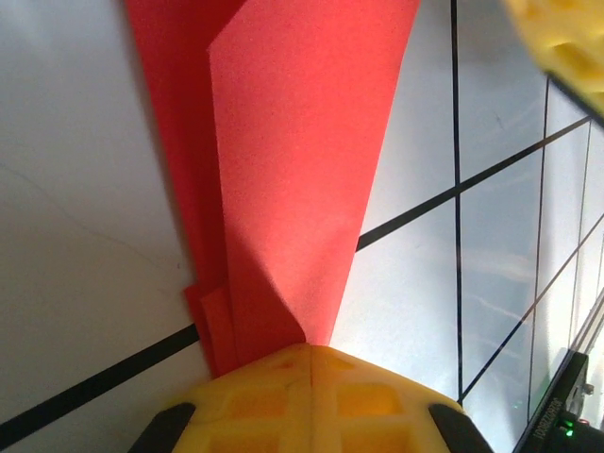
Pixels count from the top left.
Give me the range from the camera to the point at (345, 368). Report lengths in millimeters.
77 mm
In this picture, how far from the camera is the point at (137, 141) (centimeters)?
6.2 cm
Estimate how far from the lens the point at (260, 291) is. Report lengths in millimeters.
80 mm
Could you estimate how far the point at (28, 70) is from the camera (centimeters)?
5.1 cm
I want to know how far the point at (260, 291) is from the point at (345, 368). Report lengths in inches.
0.9 in
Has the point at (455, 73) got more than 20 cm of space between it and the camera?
no
